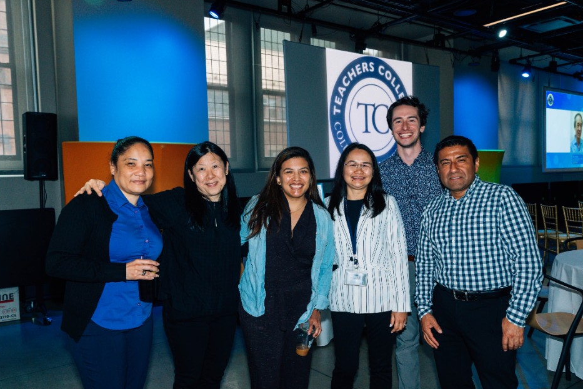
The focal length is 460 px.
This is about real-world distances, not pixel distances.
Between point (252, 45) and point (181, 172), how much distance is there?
131 inches

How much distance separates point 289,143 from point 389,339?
3840 mm

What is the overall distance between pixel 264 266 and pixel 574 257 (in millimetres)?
2592

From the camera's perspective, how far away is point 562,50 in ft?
31.8

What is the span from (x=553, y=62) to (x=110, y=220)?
11.5 m

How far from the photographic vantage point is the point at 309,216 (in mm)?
2001

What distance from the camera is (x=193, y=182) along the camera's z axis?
1.93 metres

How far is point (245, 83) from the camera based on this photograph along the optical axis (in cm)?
759

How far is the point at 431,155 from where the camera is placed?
2573mm

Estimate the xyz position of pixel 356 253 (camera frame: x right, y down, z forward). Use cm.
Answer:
(30, 27, 210)

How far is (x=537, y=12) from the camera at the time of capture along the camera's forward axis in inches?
303

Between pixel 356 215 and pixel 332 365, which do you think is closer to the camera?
pixel 356 215

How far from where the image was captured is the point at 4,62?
214 inches

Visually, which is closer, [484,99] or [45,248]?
[45,248]

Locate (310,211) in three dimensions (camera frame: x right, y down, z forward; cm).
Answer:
(8, 7, 202)

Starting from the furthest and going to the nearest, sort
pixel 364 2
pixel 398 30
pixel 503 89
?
pixel 503 89 → pixel 398 30 → pixel 364 2

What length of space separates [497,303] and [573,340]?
1795 mm

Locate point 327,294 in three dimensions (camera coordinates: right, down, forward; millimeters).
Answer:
(166, 459, 2085)

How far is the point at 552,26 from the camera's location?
8747 mm

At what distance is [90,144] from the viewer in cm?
471

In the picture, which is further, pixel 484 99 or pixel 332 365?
pixel 484 99

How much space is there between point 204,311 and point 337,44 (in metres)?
7.55

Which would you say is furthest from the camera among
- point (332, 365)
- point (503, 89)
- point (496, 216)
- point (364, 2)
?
point (503, 89)
